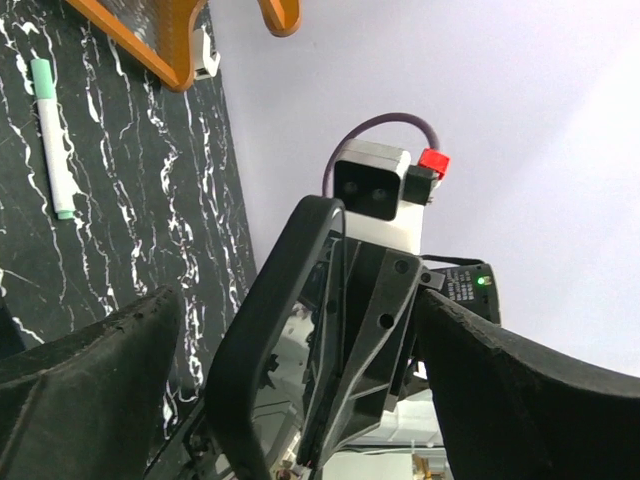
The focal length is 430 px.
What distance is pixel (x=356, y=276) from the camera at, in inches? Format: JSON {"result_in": 9.8}
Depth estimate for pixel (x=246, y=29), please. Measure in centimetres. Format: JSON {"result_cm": 71.3}
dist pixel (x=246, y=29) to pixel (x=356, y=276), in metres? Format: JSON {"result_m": 0.611}
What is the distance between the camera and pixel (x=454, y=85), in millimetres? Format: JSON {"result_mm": 683}
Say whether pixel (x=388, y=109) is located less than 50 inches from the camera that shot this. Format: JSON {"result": true}
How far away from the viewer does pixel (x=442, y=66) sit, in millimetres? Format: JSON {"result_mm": 680}
